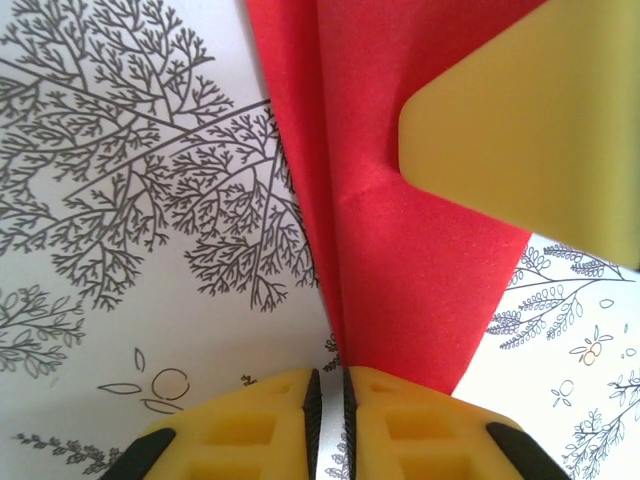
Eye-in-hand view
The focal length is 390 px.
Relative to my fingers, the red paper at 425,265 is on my right.
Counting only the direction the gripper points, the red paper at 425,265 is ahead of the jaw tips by 0.008 m.
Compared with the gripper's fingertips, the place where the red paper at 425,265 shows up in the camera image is higher.
